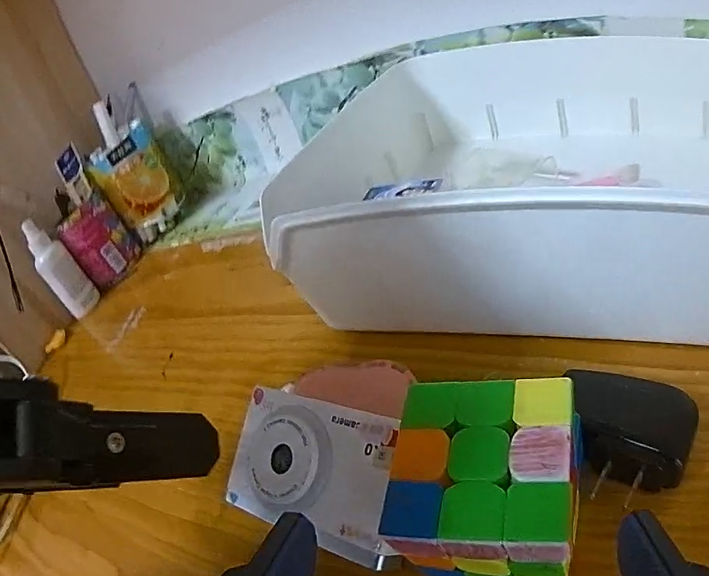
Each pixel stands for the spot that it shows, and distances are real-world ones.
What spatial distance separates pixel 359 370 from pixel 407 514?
105 mm

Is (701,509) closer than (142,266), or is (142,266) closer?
(701,509)

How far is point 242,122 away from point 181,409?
1.078 feet

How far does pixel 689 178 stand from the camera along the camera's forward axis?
0.868 feet

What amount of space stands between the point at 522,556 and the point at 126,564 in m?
0.222

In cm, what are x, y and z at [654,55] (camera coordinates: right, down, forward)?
(20.2, -18.7, 27.7)

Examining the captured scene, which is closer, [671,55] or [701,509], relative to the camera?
[701,509]

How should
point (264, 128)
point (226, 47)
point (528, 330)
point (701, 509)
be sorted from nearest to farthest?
1. point (701, 509)
2. point (528, 330)
3. point (226, 47)
4. point (264, 128)

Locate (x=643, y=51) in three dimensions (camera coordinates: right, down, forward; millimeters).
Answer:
(193, -189, 280)

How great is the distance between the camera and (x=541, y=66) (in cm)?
32.8

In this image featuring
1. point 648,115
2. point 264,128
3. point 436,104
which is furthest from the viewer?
point 264,128

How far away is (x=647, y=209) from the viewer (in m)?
0.139

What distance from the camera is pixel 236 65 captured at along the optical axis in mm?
449

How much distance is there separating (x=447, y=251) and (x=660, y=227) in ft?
0.278

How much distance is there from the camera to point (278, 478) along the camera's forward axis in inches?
7.12

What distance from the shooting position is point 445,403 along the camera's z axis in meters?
0.145

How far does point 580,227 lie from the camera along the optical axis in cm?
15.8

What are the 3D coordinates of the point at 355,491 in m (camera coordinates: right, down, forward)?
(-0.001, 0.072, 0.162)

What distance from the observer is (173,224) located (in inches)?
21.73

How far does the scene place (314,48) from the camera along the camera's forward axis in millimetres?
407

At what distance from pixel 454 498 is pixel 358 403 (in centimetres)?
9.3

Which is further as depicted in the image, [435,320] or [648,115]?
[648,115]

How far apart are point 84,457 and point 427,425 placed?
0.324 ft
